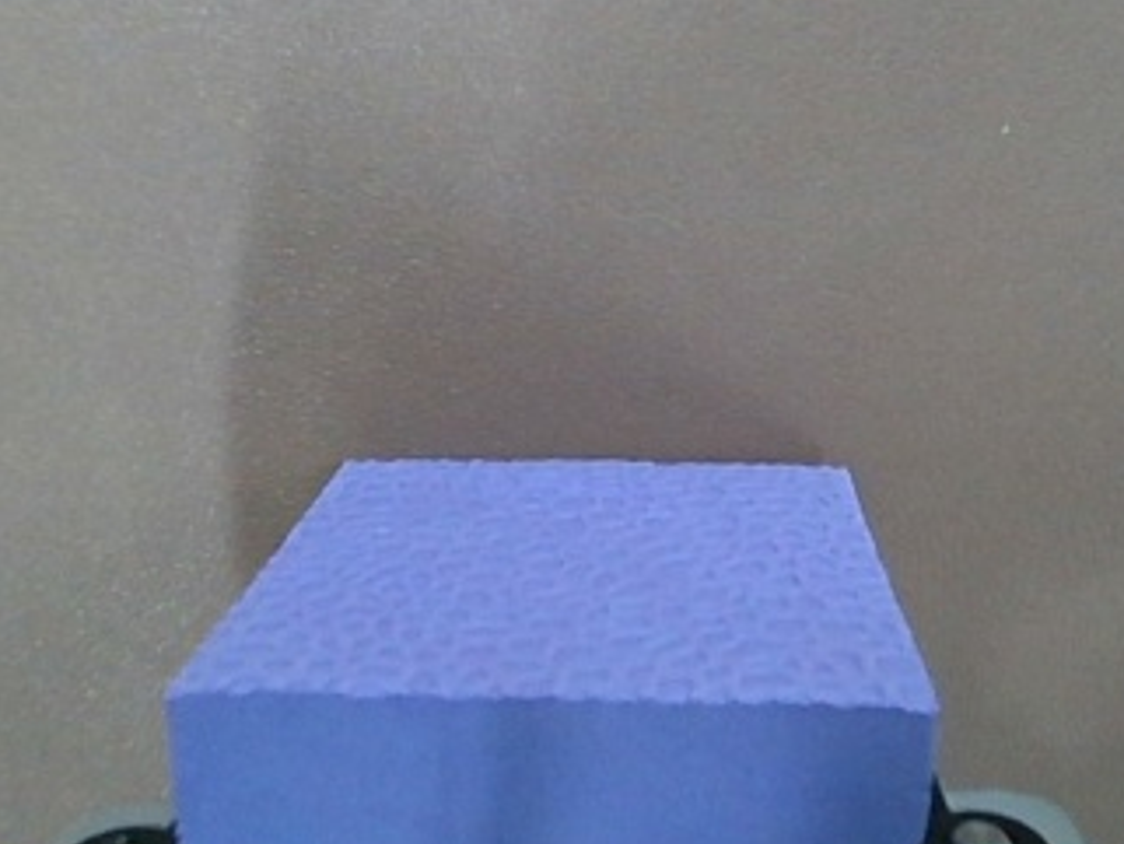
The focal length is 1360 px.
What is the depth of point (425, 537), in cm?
13.6
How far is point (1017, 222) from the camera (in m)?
0.16
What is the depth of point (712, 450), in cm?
16.6
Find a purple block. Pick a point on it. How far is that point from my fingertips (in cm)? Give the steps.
Where the fingertips would meet: at (584, 716), depth ~ 16.4 cm
Purple block: at (551, 751), depth ~ 10.4 cm
Forward = object depth - fingertip depth = 10.4 - 16.4 = -6.0 cm
Right of the fingertips ~ 0.1 cm
Down from the fingertips ~ -1.9 cm
Distance = sqrt(forward**2 + right**2 + down**2) = sqrt((-6.0)**2 + 0.1**2 + (-1.9)**2) = 6.3 cm
